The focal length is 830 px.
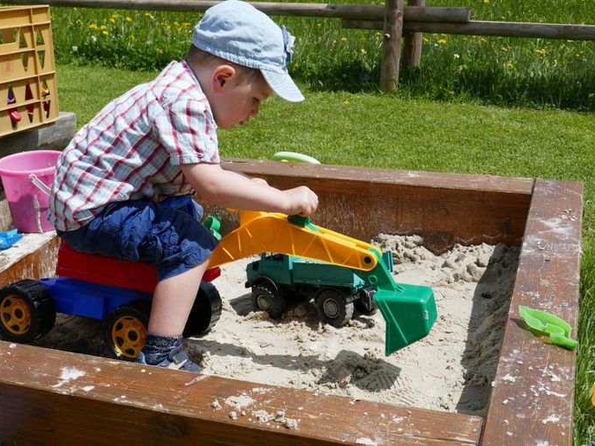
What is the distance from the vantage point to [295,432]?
4.74ft

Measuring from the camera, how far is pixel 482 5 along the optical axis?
7.63 m

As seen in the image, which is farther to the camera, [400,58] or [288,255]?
[400,58]

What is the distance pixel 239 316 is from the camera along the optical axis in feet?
8.46

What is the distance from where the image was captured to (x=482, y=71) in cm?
577

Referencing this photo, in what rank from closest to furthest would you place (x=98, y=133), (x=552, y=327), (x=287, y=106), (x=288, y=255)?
(x=552, y=327) < (x=98, y=133) < (x=288, y=255) < (x=287, y=106)

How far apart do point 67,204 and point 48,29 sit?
1.59m

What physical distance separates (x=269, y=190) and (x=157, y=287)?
37 cm

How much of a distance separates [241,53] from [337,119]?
3.34m

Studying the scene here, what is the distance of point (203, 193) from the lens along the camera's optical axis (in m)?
1.98

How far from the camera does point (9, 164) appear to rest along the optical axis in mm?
3009

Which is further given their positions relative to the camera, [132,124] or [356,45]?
[356,45]

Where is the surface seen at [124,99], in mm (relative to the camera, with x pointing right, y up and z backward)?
(-451, 322, -2135)

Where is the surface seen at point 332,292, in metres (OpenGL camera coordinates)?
(0.10, -0.20, -2.44)

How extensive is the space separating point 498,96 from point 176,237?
161 inches

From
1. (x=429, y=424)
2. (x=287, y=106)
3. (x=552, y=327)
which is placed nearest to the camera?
(x=429, y=424)

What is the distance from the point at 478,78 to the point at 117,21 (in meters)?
3.29

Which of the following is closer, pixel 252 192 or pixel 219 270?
pixel 252 192

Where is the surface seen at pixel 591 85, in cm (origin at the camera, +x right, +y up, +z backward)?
(196, 92, -561)

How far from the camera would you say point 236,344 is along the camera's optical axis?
7.84 feet

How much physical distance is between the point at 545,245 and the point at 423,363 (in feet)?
1.51

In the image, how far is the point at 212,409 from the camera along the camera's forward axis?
4.97ft

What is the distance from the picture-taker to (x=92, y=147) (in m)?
2.07
